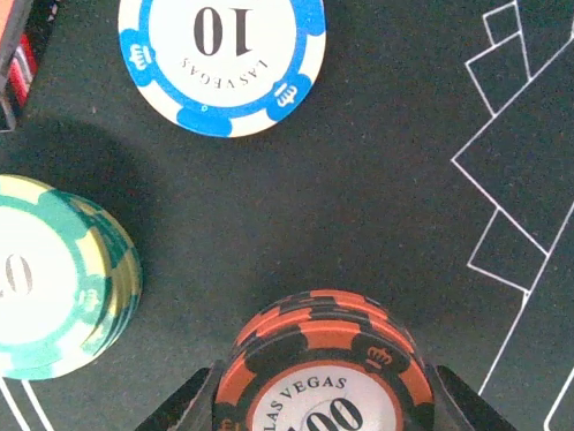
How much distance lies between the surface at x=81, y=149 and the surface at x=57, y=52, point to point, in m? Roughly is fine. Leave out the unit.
0.02

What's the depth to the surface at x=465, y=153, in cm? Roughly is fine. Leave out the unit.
10

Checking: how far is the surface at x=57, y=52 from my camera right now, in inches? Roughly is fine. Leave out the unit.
4

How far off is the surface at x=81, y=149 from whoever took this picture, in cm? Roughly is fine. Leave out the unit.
10

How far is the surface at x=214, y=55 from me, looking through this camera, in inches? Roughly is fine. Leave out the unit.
4

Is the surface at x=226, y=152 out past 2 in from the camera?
Yes

